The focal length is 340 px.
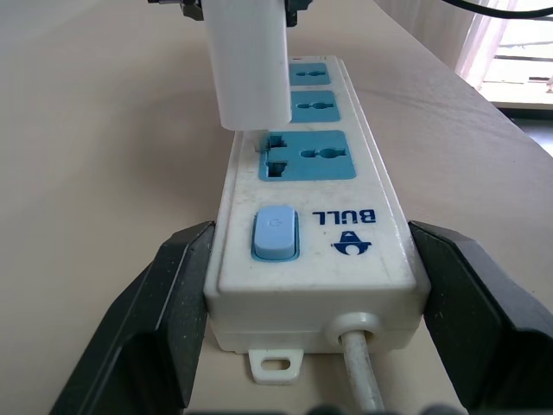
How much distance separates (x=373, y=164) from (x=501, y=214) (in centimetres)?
8.1

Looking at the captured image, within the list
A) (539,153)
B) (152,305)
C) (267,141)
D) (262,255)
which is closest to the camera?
(152,305)

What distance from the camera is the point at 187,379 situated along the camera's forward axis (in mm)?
72

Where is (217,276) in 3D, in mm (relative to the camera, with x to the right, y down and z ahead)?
(-15, 17, 86)

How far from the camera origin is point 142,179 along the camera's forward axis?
0.161m

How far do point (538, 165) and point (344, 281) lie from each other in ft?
0.567

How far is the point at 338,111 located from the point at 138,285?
0.381 feet

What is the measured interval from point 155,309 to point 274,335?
0.041 m

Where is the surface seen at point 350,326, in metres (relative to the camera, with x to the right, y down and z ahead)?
(0.019, 0.030, 0.086)

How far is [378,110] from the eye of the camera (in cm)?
22.6

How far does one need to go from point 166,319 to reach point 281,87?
69 mm

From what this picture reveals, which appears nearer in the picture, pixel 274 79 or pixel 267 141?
pixel 274 79

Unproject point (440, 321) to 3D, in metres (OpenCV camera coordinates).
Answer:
(0.038, 0.026, 0.078)

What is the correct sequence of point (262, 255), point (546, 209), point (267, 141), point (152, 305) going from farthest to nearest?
point (546, 209) → point (267, 141) → point (262, 255) → point (152, 305)

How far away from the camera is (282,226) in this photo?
9.3 cm

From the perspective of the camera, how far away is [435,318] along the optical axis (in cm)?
8.0

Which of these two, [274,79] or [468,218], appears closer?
[274,79]

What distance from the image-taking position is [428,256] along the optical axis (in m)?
0.086

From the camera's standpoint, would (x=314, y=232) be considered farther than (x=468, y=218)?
No

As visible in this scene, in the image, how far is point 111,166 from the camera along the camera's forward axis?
0.548ft

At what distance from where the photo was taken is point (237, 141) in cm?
13.9

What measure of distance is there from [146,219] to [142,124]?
81 millimetres

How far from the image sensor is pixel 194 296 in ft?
0.254
